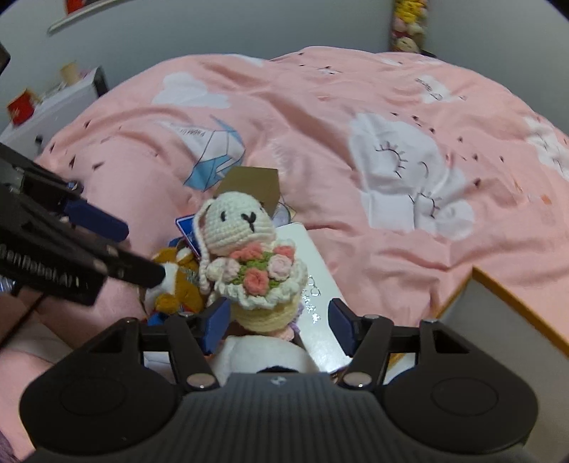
The distance between the camera and the point at (260, 355) comes out to 16.4 cm.
The range from the camera to the point at (134, 224) is 21.4 cm.
The distance from the camera to the point at (247, 338) is 18.1 cm.
The z-distance from the camera to the point at (385, 213) is 32.2 cm.
From the lens, the point at (127, 199) is about 21.9 cm away.
